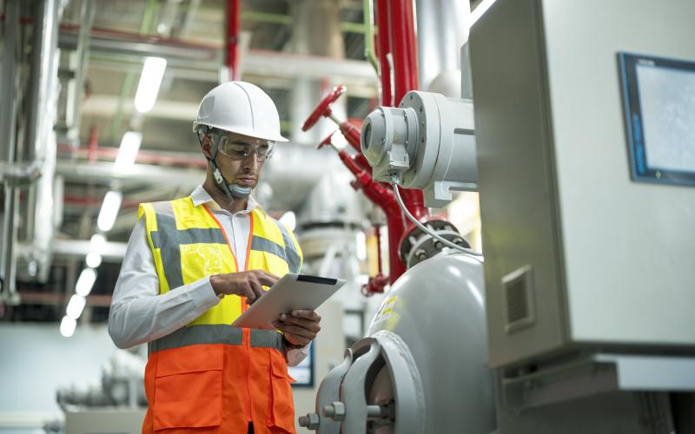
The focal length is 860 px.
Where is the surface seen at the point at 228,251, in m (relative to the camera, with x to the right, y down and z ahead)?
(-0.35, 0.10, 2.50)

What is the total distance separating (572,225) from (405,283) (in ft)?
3.11

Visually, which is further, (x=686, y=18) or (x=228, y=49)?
(x=228, y=49)

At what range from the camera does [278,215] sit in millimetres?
9445

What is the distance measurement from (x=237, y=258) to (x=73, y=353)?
40.2 feet

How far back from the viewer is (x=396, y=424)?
1999 millimetres

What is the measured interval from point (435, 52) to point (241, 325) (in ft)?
5.43

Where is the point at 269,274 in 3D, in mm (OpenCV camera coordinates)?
(-204, 151, 2246)

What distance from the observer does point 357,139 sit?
338 cm

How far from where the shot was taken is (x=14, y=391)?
13.4 meters

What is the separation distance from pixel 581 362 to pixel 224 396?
3.95 feet

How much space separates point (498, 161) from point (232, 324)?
0.91 meters

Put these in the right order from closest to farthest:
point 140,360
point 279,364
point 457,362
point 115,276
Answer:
point 457,362
point 279,364
point 140,360
point 115,276

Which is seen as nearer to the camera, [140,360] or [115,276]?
[140,360]

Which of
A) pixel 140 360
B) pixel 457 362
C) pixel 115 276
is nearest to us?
pixel 457 362

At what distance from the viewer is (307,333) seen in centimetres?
236

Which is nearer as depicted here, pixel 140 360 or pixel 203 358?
pixel 203 358

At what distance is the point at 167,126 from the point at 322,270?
4173 millimetres

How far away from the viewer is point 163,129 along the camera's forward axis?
9680 mm

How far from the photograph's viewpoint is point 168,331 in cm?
230

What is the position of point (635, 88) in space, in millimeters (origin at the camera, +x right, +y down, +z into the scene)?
(503, -225, 1499)

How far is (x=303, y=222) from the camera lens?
6770 mm

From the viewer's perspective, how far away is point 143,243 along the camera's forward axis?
2430 mm
